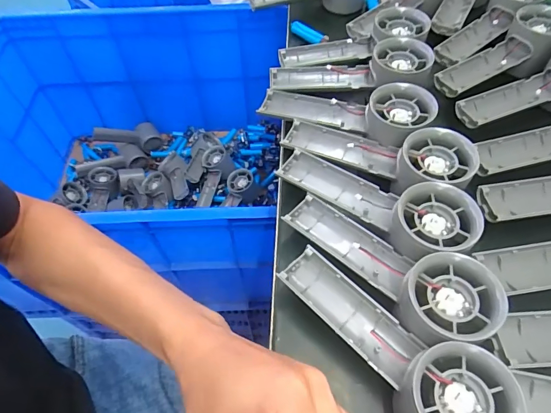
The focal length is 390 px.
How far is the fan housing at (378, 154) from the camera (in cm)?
33.3
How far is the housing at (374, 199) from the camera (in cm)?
30.5
